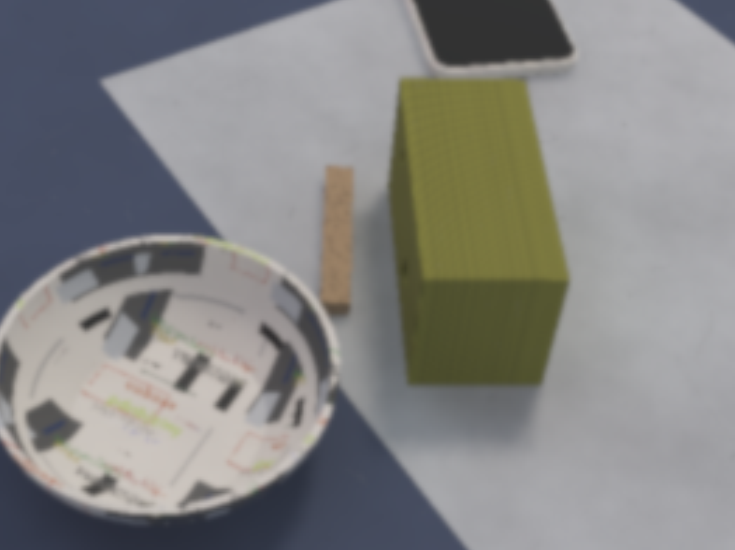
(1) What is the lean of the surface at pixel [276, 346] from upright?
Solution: 43 deg
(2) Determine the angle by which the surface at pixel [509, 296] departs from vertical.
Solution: 0 deg
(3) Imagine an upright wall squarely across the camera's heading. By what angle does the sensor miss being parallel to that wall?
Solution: 48 deg
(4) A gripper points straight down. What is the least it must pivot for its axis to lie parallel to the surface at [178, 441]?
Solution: 90 deg
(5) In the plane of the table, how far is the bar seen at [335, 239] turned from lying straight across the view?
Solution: 90 deg
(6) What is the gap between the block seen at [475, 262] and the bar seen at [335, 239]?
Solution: 1.5 centimetres
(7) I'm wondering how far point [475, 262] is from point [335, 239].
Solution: 8.9 centimetres
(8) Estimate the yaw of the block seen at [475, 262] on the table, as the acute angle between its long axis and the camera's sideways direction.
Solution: 87 deg
